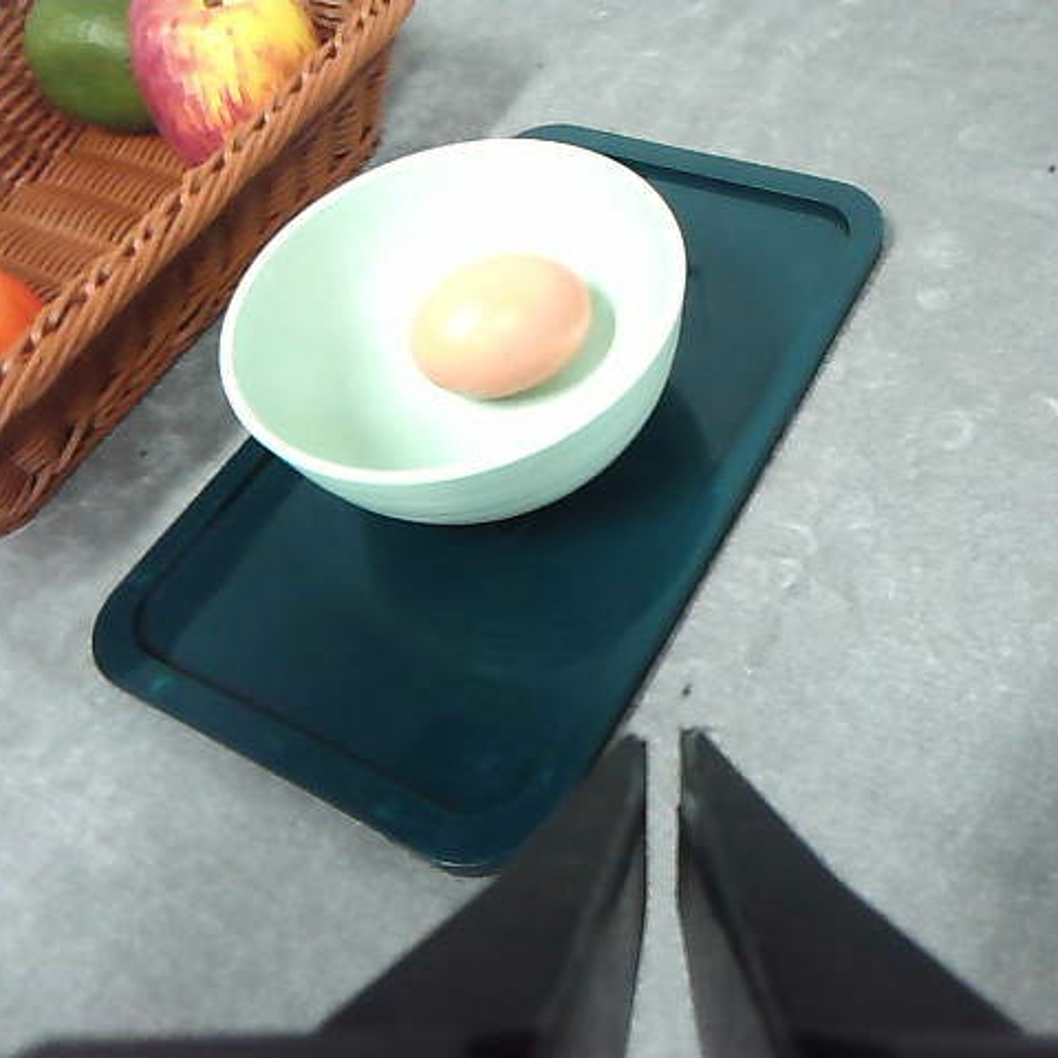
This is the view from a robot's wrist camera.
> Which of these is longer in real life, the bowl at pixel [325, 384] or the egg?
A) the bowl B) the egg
A)
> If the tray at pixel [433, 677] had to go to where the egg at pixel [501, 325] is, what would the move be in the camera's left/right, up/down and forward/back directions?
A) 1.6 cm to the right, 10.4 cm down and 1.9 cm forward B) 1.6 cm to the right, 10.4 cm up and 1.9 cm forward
B)
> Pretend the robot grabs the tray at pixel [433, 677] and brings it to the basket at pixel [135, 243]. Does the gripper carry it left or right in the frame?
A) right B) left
B)
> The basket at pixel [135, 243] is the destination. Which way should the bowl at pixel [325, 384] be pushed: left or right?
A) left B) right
A)
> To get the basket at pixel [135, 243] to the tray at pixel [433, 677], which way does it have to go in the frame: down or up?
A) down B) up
A)
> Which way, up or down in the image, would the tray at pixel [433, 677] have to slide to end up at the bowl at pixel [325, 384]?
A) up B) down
A)
